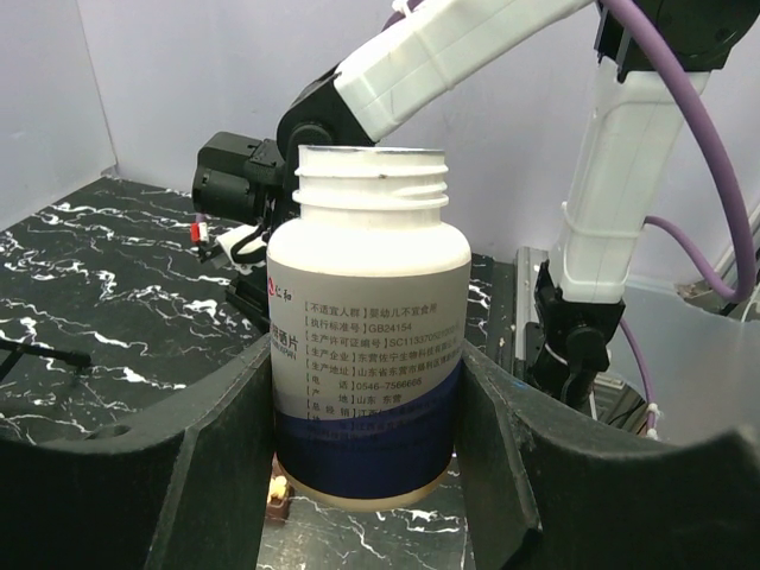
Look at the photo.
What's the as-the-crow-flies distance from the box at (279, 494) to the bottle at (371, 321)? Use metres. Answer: 0.34
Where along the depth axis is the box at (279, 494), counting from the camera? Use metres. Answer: 0.39
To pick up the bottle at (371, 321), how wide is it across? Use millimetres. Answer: 46
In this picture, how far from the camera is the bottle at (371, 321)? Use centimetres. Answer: 10
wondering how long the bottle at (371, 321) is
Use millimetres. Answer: 84
